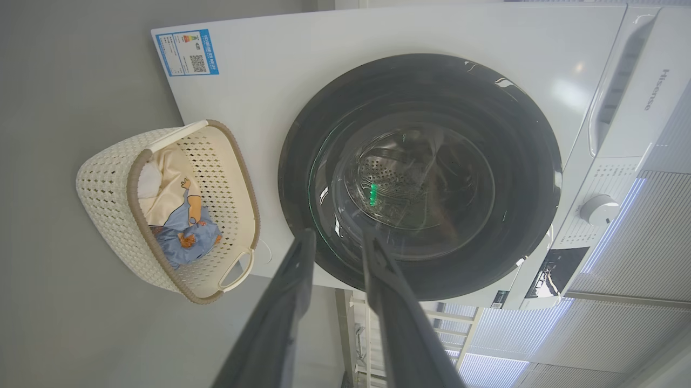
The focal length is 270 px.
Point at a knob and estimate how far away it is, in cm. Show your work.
Pixel: (598, 210)
Edges: (588, 222), (612, 199)
Size in the image = sqrt((612 - 588)^2 + (222 - 199)^2) = 33 px
Actual size: about 4.9 cm
Depth = focal length * actual size / size in the image = 270 * 4.9 / 33 = 40.1 cm
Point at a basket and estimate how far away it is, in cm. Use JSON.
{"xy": [109, 173], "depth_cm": 34.0}
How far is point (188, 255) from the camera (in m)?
0.466
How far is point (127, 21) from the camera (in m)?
0.422
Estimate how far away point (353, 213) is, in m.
0.578
